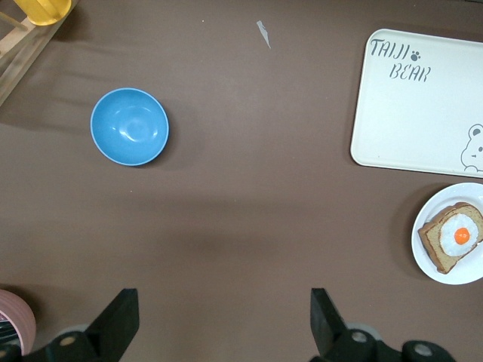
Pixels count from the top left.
**Question:** is the blue bowl at x=130, y=127 narrow enough for a gripper opening of 33 cm? Format: JSON
**Answer:** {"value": true}

**Question:** If the robot picked up the blue bowl at x=130, y=127, which horizontal direction would it need to carry it to reach the fried egg? Format: JSON
**Answer:** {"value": "right"}

**Question:** Compared with the plate at x=469, y=269, is the blue bowl at x=130, y=127 on the right or the left in the picture? Format: JSON
**Answer:** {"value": "left"}

**Question:** With respect to the picture, does the plate at x=469, y=269 head down or up to reach the blue bowl at x=130, y=127? Format: JSON
**Answer:** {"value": "up"}

**Question:** On screen, is the fried egg positioned down or up compared with the blue bowl at x=130, y=127? Format: JSON
**Answer:** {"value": "down"}

